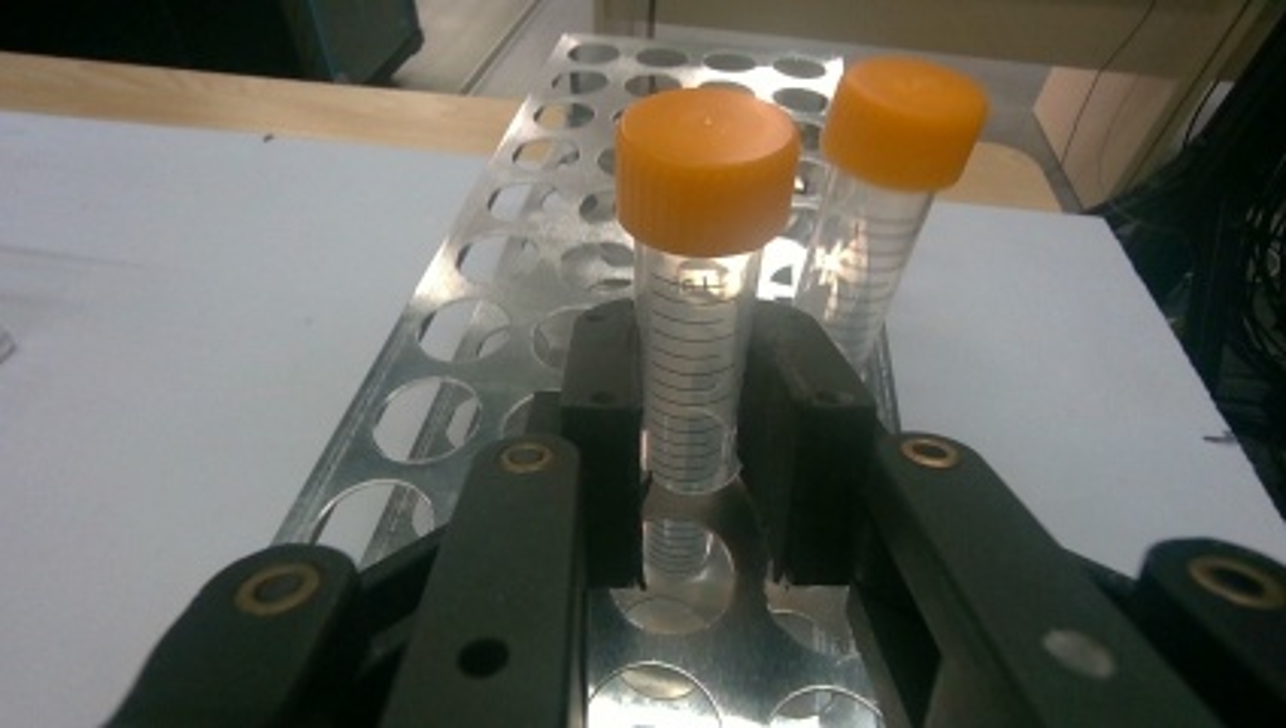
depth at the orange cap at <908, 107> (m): 0.09
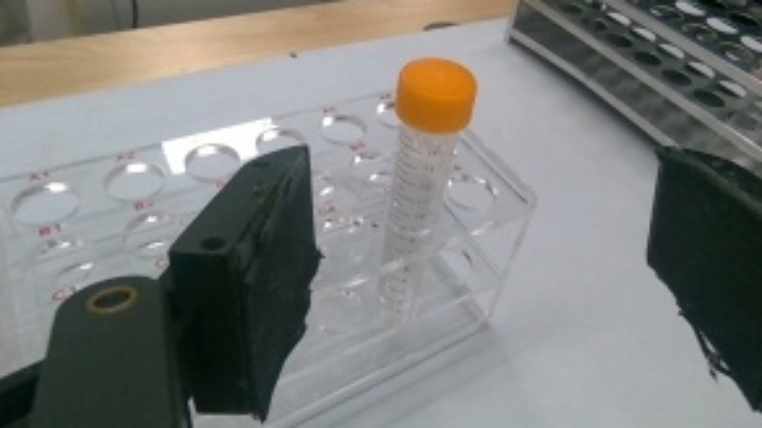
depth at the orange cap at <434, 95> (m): 0.14
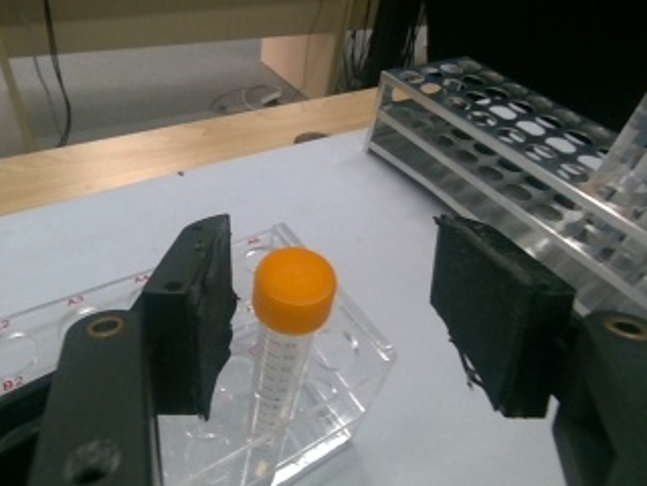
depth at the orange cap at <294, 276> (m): 0.11
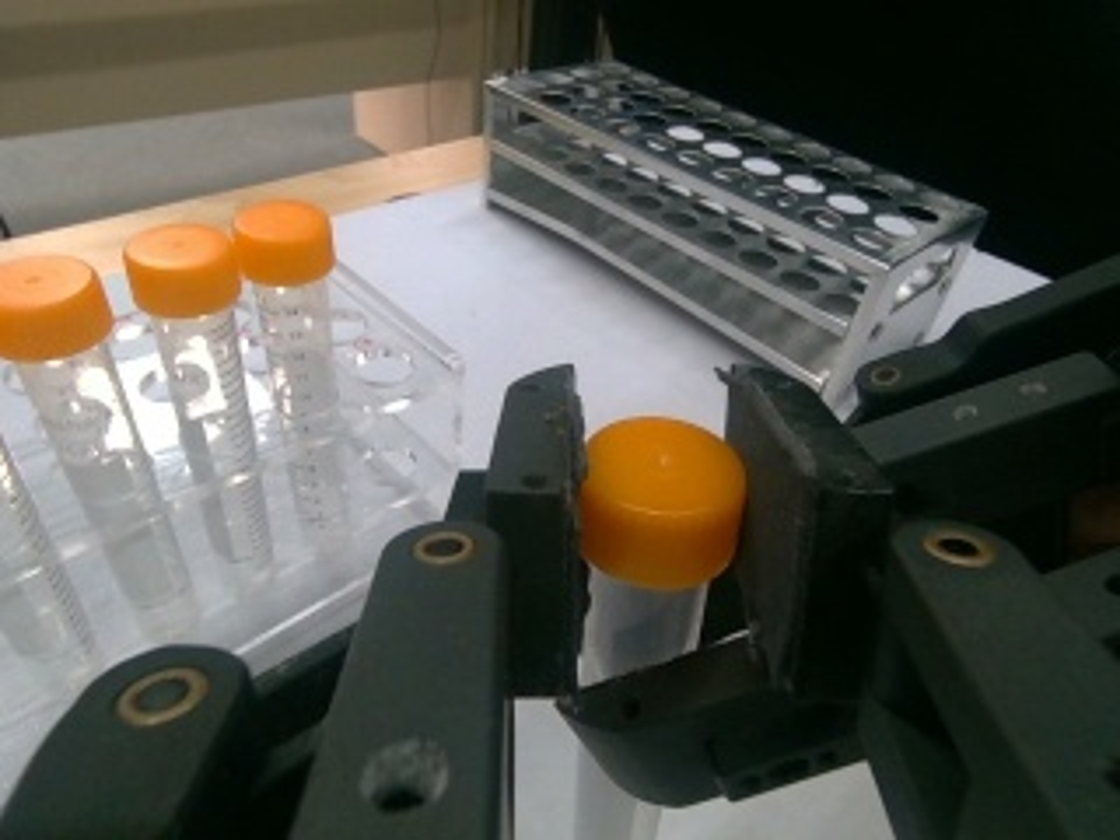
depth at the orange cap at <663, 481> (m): 0.10
